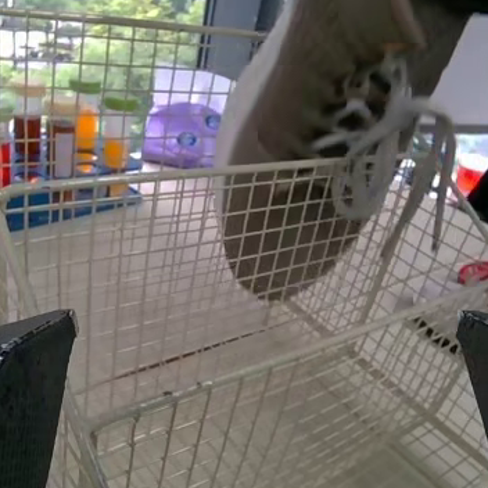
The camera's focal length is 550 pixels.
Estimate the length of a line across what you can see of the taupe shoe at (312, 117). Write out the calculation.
Actual span: about 8.9 cm
Opposite edges: (239, 80), (395, 159)
Span in pixels = sqrt((395 - 239)^2 + (159 - 80)^2) = 175 px
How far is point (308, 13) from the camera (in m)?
0.235
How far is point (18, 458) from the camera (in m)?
0.074
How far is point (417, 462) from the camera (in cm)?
34.0
